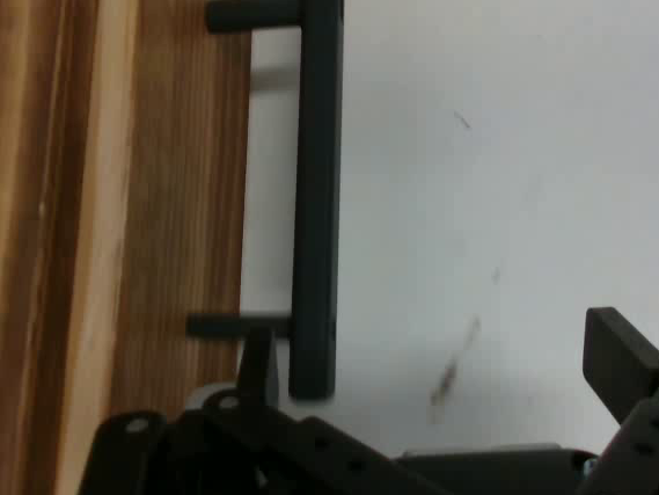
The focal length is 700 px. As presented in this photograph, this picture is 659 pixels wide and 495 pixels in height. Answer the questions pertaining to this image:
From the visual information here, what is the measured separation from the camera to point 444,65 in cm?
31.7

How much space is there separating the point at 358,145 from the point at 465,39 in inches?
2.60

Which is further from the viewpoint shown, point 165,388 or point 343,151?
point 343,151

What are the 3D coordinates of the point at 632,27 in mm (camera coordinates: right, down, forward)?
(127, -92, 300)

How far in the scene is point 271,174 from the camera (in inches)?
12.83

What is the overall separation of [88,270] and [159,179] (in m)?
0.046

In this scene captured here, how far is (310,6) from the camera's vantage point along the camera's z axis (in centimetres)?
26.7

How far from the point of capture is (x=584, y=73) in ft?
0.988

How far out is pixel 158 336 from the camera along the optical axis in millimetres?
233

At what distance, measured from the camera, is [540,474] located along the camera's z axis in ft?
0.361

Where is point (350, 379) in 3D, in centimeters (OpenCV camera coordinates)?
(0.9, 5.7, 29.9)

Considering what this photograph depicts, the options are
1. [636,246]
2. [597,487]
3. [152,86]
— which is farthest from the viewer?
[636,246]

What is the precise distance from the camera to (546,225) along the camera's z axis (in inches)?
11.54

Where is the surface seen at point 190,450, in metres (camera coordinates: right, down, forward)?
(-0.026, 0.037, 0.129)

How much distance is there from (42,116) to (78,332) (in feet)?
0.215

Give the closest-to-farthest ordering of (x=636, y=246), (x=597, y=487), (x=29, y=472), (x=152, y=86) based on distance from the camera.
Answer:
(x=597, y=487) < (x=29, y=472) < (x=152, y=86) < (x=636, y=246)

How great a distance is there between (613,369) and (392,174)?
16.0cm

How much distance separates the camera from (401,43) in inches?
12.73

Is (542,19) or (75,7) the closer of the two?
(75,7)

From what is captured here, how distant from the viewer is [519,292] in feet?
0.953

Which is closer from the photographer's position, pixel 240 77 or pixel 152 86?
pixel 152 86

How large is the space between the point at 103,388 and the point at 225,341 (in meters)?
0.070

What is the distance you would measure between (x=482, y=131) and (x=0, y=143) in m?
0.192
